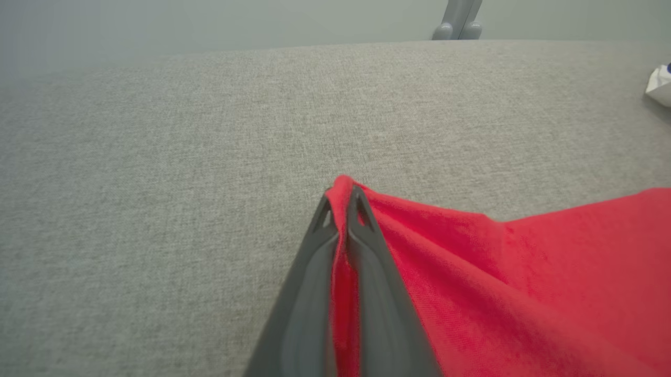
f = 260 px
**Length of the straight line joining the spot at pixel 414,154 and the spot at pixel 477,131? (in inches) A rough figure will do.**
2in

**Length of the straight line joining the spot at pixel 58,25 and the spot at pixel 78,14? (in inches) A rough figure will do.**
2in

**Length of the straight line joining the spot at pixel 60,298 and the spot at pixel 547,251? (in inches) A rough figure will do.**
8in

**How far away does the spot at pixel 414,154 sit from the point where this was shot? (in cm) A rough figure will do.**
14cm

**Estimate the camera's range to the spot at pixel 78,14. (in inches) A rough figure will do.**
15in

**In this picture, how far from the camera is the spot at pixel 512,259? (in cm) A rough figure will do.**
11cm

